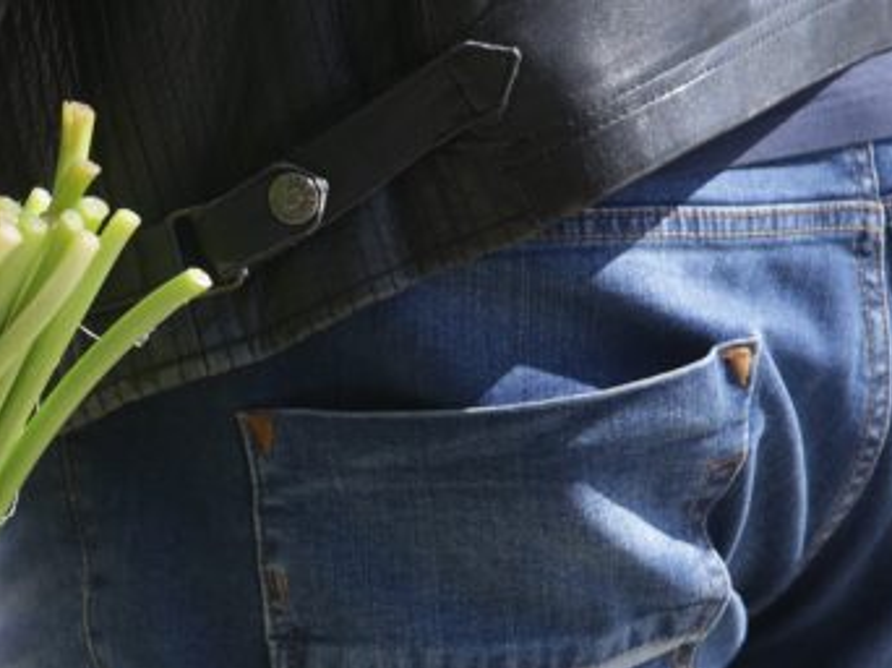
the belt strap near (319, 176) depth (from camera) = 144 centimeters
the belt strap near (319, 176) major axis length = 14 centimeters
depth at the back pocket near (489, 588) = 146 centimeters
